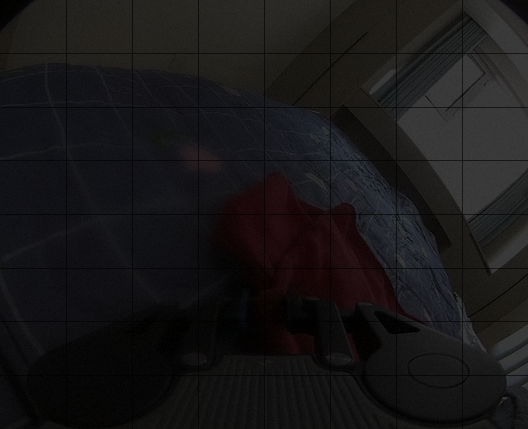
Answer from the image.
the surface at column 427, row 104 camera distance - 168.9 cm
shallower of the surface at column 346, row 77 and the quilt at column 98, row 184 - The quilt at column 98, row 184
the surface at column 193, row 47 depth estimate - 96.0 cm
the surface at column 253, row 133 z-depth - 35.0 cm
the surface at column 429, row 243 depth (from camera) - 101.0 cm
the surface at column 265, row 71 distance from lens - 154.9 cm
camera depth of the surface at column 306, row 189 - 35.5 cm
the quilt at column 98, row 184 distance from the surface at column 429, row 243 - 126.7 cm
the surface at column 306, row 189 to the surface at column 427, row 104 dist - 224.6 cm
